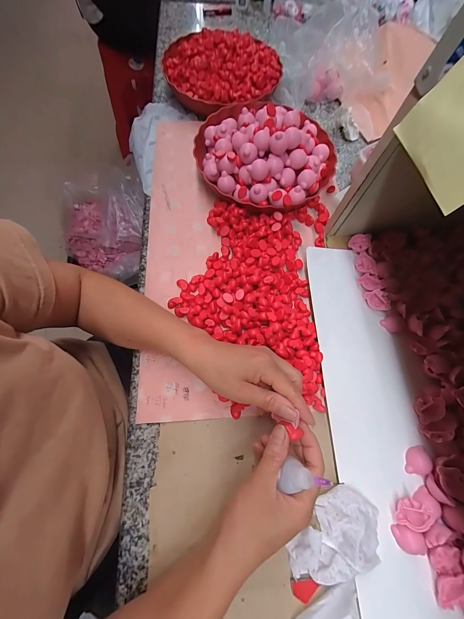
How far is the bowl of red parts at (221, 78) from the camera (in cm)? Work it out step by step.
Endpoints: (163, 73), (282, 73)
Physical size ≈ 24.1 cm
Apparent size = 282 − 163 = 119 px
Focal length ≈ 240 px
Distance from the camera = focal length × physical size ÷ apparent size = 240 × 24.1 ÷ 119 = 48.6 cm
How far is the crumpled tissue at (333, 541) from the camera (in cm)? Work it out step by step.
Endpoints: (333, 487), (332, 585)
Physical size ≈ 10.8 cm
Apparent size = √((333 − 332)² + (585 − 487)²) = 98 px
Distance from the camera = focal length × physical size ÷ apparent size = 240 × 10.8 ÷ 98 = 26.4 cm
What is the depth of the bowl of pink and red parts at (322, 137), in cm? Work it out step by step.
Endpoints: (193, 156), (336, 157)
Physical size ≈ 24.1 cm
Apparent size = √((336 − 193)² + (157 − 156)²) = 143 px
Distance from the camera = focal length × physical size ÷ apparent size = 240 × 24.1 ÷ 143 = 40.4 cm
